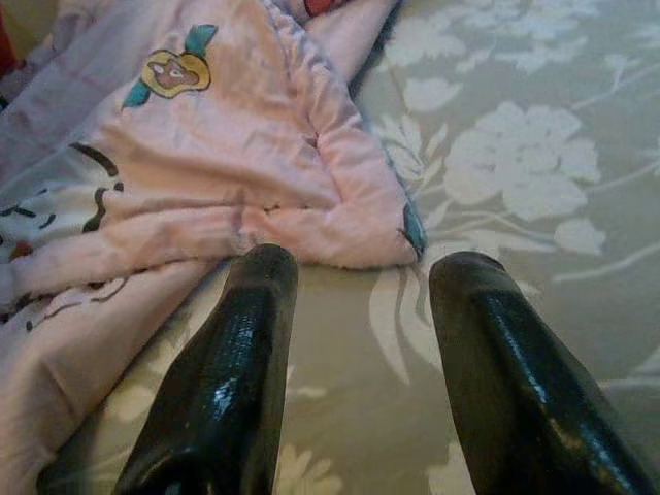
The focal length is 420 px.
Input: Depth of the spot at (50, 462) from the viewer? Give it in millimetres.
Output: 263 millimeters
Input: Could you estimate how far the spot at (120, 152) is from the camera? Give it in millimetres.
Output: 376 millimeters
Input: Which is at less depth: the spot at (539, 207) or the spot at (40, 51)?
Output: The spot at (539, 207)
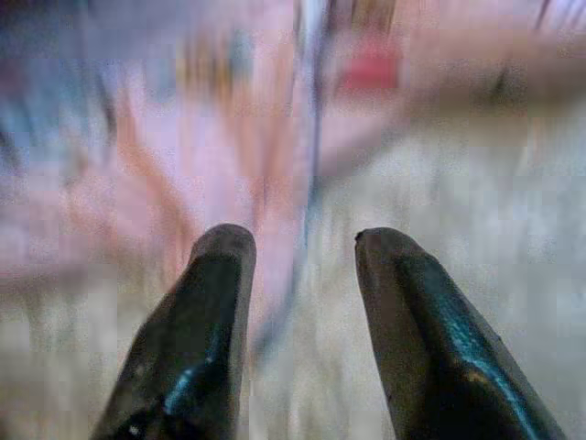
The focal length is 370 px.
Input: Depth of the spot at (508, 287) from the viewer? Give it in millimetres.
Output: 307 millimeters
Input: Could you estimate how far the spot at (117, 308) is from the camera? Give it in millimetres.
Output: 311 millimeters
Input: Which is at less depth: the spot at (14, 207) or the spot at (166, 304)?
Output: The spot at (166, 304)
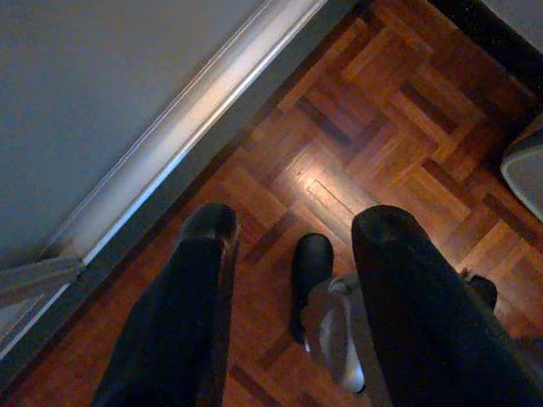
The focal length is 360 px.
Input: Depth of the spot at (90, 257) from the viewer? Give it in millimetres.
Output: 526 millimeters
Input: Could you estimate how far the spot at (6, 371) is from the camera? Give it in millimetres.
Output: 551 millimeters
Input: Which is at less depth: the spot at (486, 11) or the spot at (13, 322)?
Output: The spot at (13, 322)
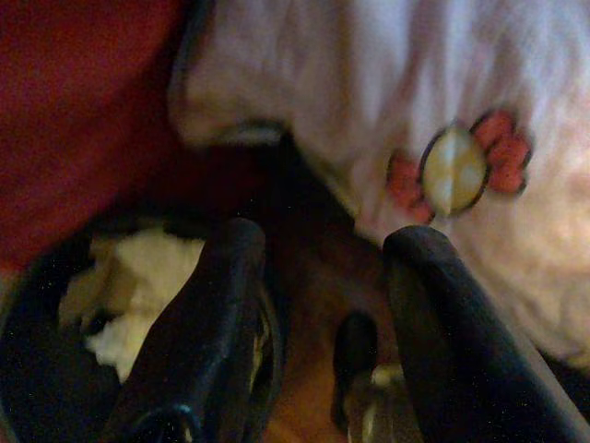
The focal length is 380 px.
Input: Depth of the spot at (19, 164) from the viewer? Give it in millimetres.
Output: 220 millimeters
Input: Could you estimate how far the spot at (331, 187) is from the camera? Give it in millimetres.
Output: 292 millimeters
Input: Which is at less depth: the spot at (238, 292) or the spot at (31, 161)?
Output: The spot at (238, 292)
